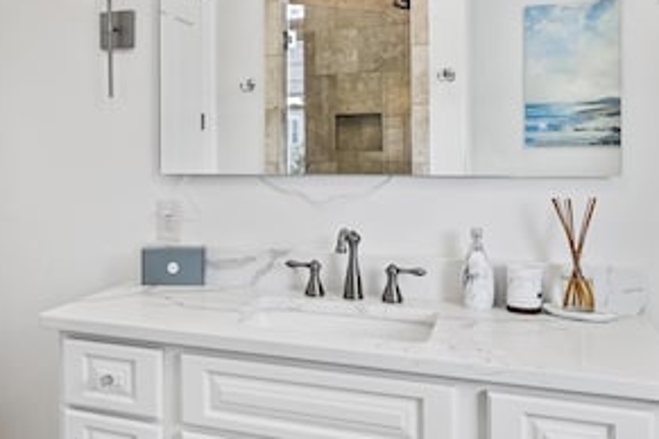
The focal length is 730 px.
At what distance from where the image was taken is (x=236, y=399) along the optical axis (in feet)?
5.46

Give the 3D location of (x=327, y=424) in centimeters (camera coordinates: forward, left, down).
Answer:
(162, 2, 42)

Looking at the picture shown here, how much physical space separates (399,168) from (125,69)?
93 centimetres

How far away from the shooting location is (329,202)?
215 centimetres

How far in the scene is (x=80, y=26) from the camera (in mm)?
2306

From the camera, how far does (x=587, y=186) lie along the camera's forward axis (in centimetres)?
197

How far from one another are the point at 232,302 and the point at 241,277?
220mm

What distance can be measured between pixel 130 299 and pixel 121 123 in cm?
65

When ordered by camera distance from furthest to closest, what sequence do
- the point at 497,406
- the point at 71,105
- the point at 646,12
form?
the point at 71,105, the point at 646,12, the point at 497,406

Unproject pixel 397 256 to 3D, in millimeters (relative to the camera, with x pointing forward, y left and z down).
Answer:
(2099, -172, 96)

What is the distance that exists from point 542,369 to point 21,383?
5.83 feet

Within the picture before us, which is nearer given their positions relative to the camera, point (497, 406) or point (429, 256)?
point (497, 406)

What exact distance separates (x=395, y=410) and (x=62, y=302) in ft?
4.32

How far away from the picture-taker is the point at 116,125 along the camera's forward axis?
231 cm

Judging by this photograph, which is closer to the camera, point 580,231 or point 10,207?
point 580,231

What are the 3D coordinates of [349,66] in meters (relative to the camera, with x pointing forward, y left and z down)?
(2.09, -0.05, -0.43)

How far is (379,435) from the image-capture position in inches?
62.6

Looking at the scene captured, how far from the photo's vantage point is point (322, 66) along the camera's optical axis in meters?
2.12

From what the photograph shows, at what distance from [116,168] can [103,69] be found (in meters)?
0.33

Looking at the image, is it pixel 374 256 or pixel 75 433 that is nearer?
pixel 75 433

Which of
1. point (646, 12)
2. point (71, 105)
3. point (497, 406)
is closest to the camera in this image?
point (497, 406)

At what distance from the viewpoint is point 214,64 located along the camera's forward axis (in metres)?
2.21

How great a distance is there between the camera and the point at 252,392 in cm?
165
